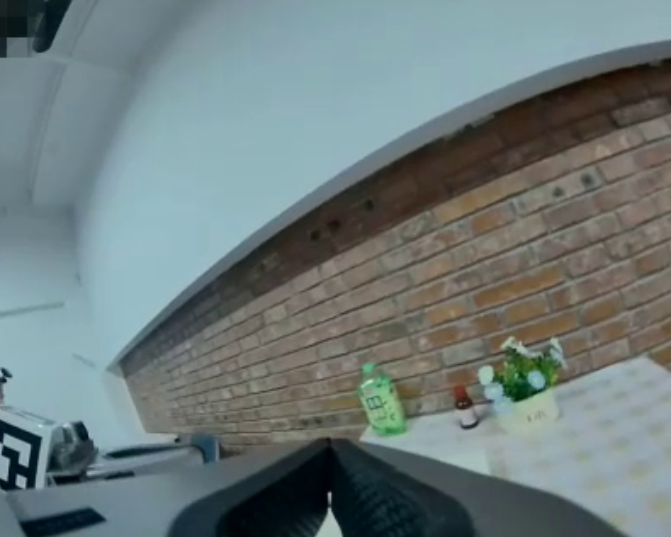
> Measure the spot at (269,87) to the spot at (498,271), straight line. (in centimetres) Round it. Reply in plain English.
Straight-line distance, the spot at (269,87) to the spot at (498,271): 83 cm.
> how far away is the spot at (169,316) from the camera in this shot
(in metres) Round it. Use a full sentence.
In camera coordinates, the spot at (169,316) has a depth of 1.24 m.
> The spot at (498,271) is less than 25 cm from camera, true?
No
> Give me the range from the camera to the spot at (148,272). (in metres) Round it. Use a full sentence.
From the lens, the spot at (148,272) is about 1.06 m away.
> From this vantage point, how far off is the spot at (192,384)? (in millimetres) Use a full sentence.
The z-distance from the camera to the spot at (192,384) is 1158 mm.
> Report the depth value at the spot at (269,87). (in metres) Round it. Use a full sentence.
The z-distance from the camera to the spot at (269,87) is 0.72 m.
